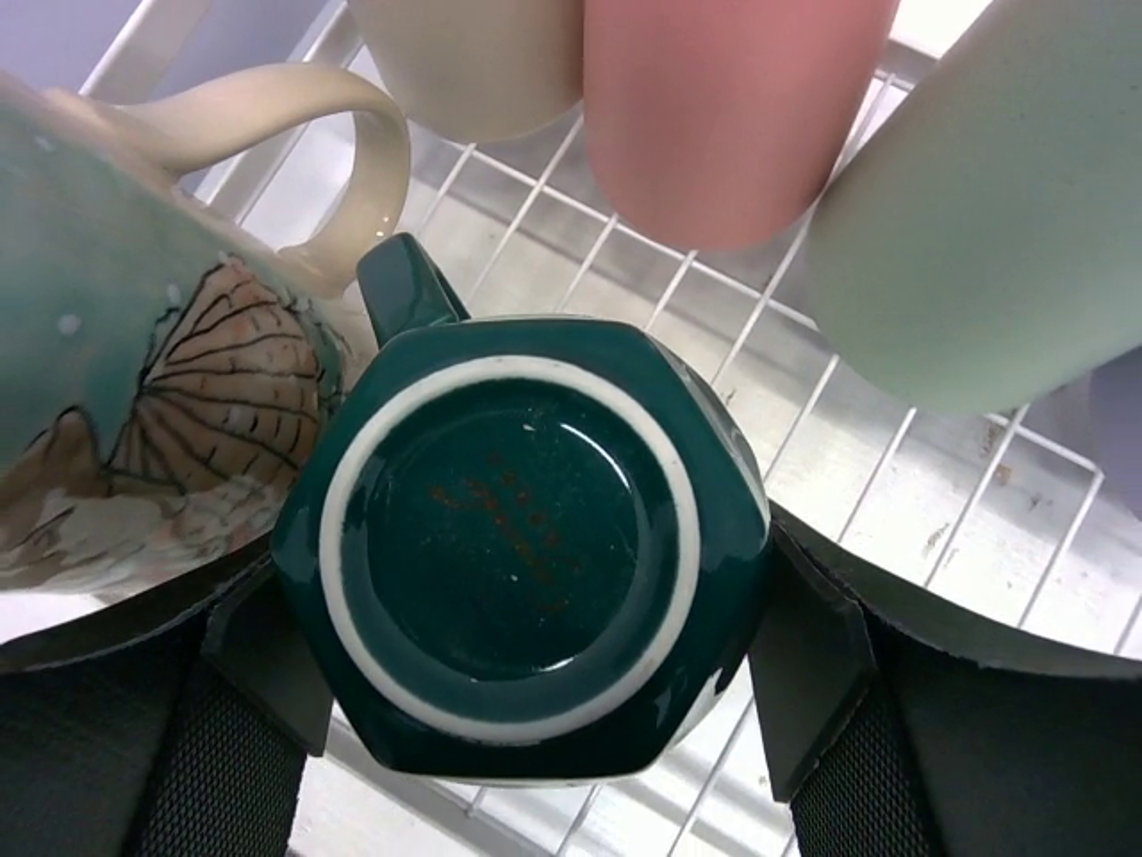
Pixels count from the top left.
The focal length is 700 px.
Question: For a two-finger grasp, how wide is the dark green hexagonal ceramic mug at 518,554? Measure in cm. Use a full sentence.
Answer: In reality, the dark green hexagonal ceramic mug at 518,554 is 6.7 cm wide.

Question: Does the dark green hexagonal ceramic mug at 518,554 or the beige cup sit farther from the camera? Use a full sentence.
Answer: Of the two, the dark green hexagonal ceramic mug at 518,554 and the beige cup, the farther is the beige cup.

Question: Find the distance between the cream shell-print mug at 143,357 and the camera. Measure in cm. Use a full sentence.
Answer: The scene depth at the cream shell-print mug at 143,357 is 9.7 cm.

